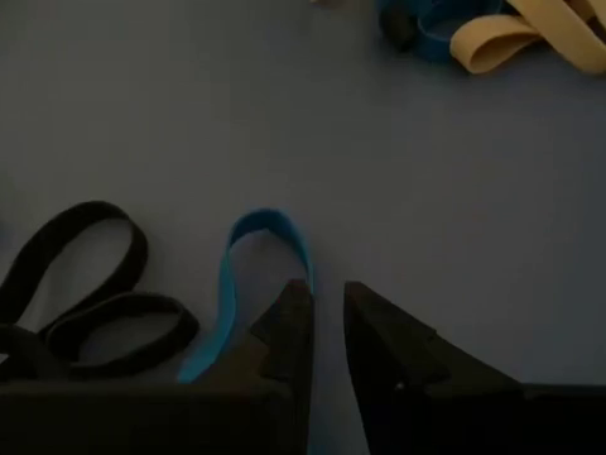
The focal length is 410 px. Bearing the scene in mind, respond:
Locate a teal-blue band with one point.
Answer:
[226, 300]

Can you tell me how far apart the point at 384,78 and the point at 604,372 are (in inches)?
6.43

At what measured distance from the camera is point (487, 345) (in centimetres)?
15.3

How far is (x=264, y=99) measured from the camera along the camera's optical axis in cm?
22.3

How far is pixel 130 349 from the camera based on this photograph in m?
0.163

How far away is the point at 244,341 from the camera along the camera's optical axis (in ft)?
0.232

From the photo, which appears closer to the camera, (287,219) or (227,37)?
(287,219)

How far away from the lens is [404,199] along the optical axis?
0.607 feet

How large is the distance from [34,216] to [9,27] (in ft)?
0.575

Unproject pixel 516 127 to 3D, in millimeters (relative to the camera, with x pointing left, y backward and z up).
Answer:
(-102, -197, 48)

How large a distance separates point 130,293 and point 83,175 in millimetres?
86

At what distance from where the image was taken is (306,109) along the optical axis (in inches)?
8.51

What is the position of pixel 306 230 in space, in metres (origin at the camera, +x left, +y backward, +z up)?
(-0.001, -0.183, -0.001)

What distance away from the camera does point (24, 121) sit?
23.6cm

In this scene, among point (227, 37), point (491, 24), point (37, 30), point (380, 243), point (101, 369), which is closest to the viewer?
point (101, 369)

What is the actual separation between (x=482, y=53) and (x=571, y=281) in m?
0.120

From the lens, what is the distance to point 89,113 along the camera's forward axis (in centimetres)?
23.3

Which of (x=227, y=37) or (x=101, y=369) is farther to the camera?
(x=227, y=37)
